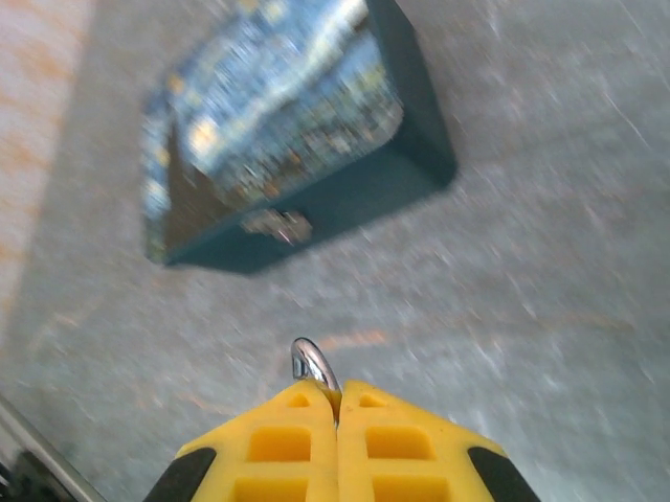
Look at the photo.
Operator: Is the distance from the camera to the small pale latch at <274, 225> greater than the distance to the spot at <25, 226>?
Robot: No
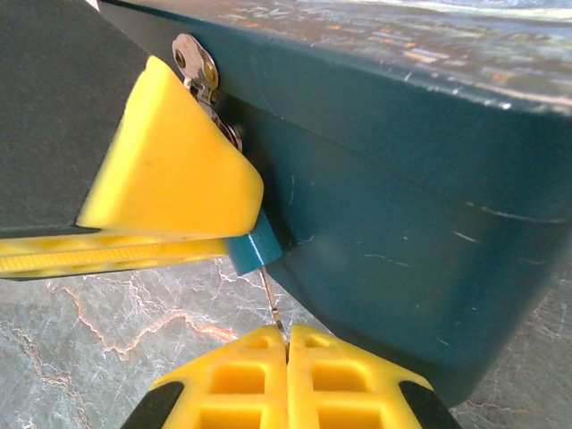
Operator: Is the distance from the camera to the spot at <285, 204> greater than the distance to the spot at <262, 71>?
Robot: Yes
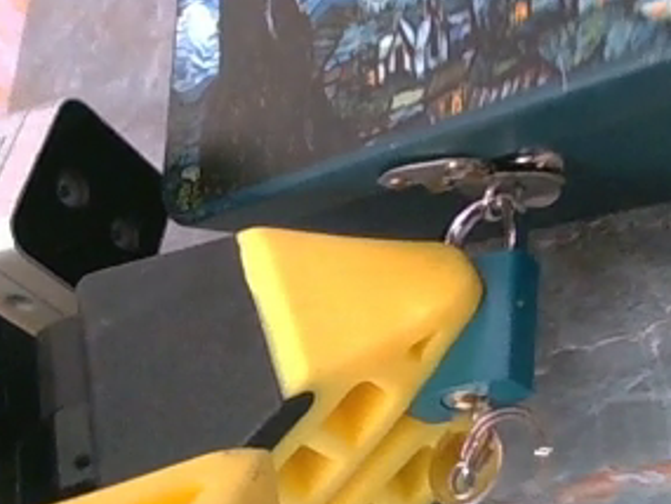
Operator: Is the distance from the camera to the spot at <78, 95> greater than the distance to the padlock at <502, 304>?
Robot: Yes
